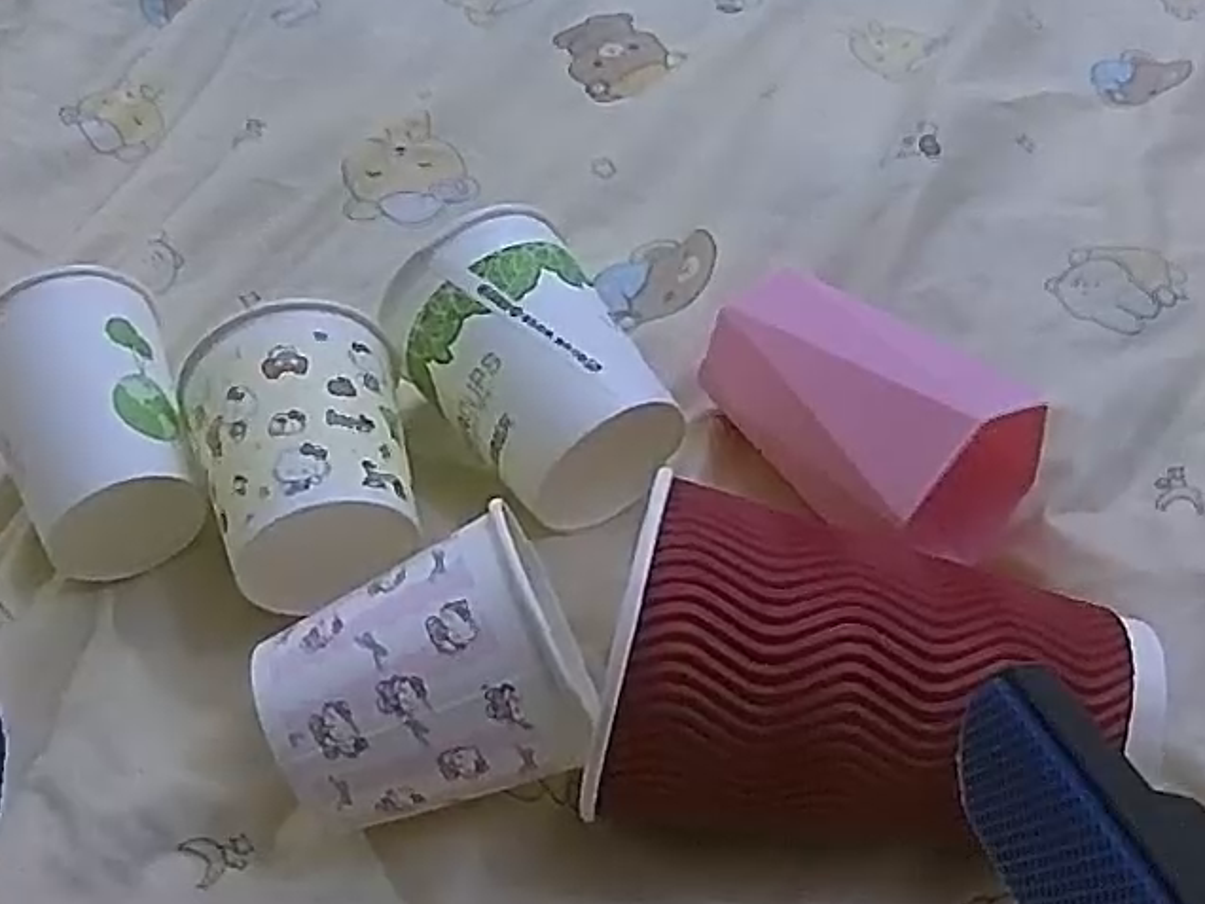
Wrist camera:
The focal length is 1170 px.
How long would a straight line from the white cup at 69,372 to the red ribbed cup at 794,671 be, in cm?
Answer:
approx. 23.0 centimeters
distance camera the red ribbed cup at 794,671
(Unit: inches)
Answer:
approx. 9.2 inches
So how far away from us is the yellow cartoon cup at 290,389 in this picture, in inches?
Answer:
approx. 12.9 inches
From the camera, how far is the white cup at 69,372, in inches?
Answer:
approx. 13.5 inches
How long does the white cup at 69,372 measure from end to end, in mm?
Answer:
approx. 100 millimeters
